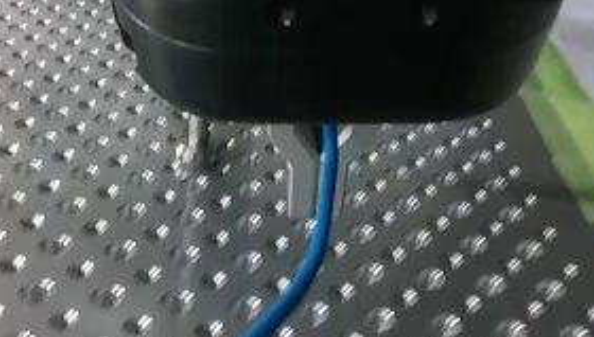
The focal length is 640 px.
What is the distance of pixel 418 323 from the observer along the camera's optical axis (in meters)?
0.20

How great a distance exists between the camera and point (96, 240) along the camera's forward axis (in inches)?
8.03

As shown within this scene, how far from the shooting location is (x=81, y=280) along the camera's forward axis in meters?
0.19

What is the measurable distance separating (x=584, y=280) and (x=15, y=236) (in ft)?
0.61

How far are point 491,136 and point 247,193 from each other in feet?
0.41

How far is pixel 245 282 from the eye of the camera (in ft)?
0.65

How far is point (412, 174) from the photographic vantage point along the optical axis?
0.26m

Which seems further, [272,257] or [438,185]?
[438,185]

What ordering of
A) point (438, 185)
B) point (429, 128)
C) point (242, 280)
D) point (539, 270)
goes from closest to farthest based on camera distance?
point (242, 280) → point (539, 270) → point (438, 185) → point (429, 128)

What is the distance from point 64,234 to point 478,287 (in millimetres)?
135

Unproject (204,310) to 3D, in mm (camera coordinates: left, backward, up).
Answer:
(27, -186, -41)

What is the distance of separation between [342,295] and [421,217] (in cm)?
5.5

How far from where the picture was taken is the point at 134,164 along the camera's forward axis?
241 millimetres

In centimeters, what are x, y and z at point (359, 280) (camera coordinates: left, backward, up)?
(-2.0, -20.7, -3.6)

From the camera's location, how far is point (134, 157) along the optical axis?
0.24 metres

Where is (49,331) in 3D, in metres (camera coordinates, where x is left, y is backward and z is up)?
(0.067, -0.172, -0.044)

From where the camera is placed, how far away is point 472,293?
20.9cm

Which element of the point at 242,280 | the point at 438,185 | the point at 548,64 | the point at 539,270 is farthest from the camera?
the point at 548,64

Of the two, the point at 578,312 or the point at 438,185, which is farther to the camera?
the point at 438,185

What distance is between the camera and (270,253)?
0.21 metres

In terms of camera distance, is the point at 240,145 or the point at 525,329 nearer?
the point at 525,329

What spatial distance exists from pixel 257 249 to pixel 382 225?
0.05 m

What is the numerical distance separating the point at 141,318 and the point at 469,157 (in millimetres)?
162
